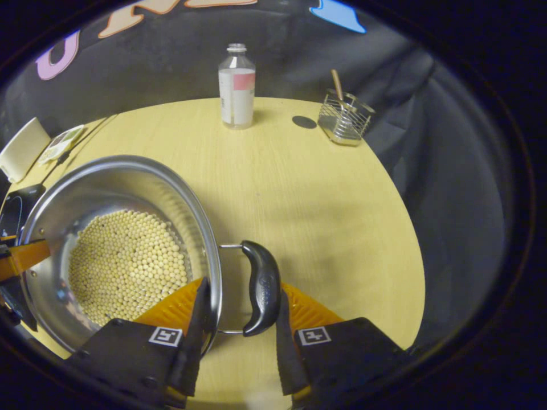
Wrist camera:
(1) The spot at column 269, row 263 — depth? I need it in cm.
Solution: Depth: 12.4cm.
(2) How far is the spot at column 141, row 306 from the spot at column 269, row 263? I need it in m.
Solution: 0.154m
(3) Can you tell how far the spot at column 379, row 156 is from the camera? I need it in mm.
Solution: Maybe 644mm.
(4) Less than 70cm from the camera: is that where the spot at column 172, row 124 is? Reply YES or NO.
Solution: YES
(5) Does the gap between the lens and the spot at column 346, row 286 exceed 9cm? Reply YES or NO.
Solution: YES
